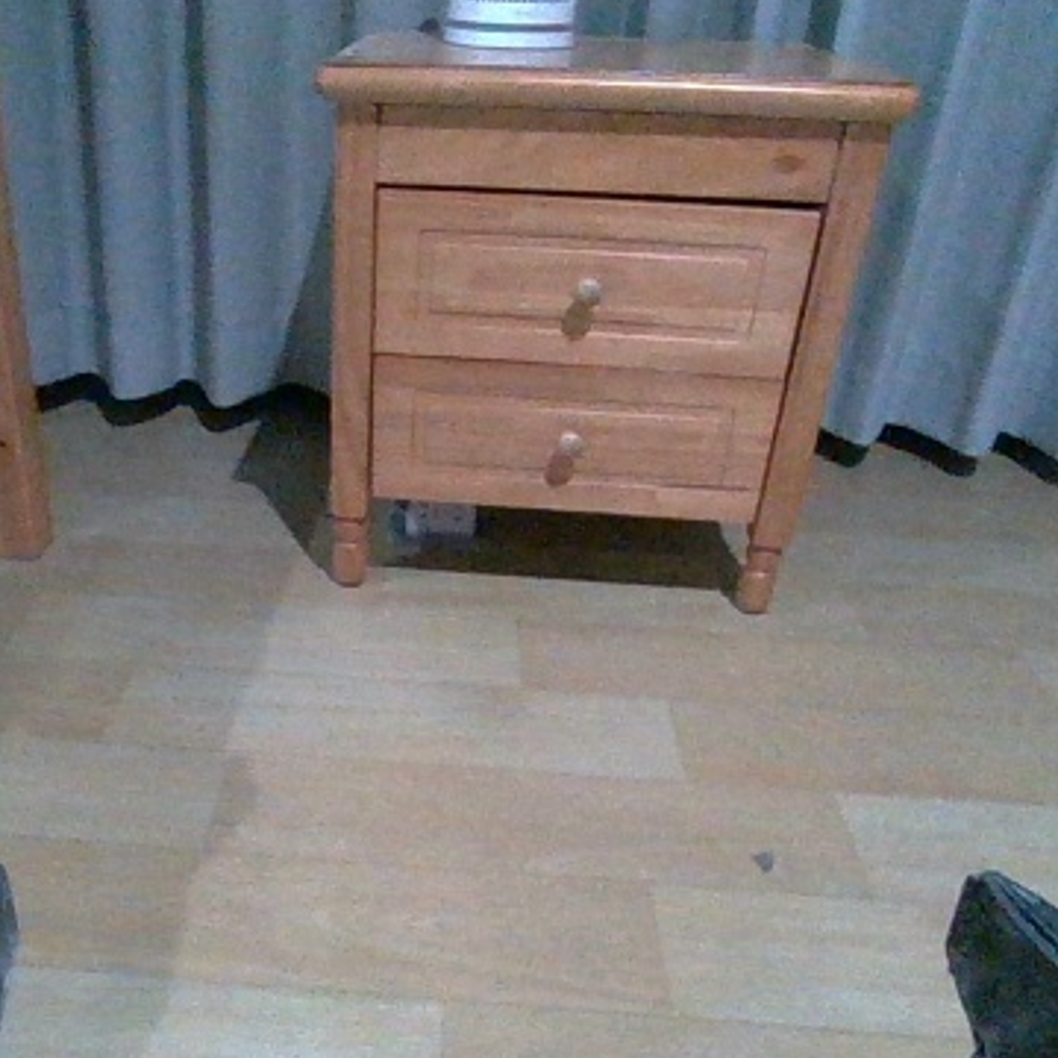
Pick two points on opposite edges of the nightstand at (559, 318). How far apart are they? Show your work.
Real span ≈ 44.1 cm
Edges: (336, 307), (841, 332)
Span in pixels = √((841 − 336)² + (332 − 307)²) = 506 px
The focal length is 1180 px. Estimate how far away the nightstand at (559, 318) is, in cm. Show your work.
Distance = focal length × real span / span in pixels = 1180 × 44.1 / 506 = 102.8 cm
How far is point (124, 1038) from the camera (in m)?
0.714
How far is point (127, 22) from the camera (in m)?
1.197
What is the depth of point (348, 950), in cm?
78.6
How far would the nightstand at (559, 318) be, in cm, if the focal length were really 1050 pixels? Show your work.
Distance = focal length × real span / span in pixels = 1050 × 44.1 / 506 = 91.5 cm
